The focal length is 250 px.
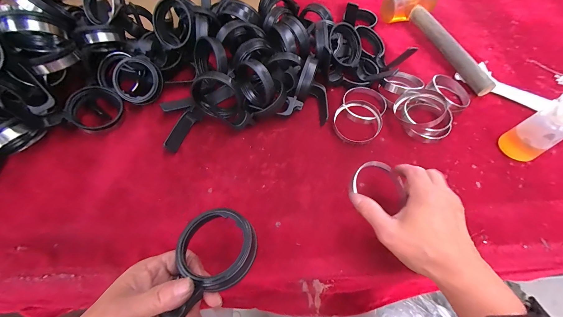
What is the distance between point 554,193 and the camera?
1.115ft

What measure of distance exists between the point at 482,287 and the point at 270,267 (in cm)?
19.4

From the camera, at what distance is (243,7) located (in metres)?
0.439

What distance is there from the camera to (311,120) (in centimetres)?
40.3

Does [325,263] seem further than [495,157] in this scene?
No

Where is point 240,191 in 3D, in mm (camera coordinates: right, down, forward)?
(-56, 46, 337)

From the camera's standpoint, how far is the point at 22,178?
36.0 centimetres

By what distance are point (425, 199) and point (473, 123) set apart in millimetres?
261

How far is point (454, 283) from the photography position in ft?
0.671

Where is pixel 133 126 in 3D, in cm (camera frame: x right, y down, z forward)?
(-23.9, -5.2, 39.6)

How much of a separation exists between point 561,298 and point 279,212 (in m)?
1.344

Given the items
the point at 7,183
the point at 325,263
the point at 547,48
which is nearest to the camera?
the point at 325,263

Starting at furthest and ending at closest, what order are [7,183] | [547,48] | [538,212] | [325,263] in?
[547,48] → [7,183] → [538,212] → [325,263]

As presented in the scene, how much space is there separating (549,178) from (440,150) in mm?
150

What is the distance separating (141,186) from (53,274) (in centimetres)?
13.2

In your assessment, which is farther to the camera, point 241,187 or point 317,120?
point 317,120

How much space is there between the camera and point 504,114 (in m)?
0.409

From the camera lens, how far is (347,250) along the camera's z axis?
295mm

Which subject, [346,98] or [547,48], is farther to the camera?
[547,48]

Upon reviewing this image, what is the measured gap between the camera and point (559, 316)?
940 mm

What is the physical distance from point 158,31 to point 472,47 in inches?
23.72

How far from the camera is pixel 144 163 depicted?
362 millimetres

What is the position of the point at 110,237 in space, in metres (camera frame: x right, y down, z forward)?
(-0.217, 0.101, 0.312)
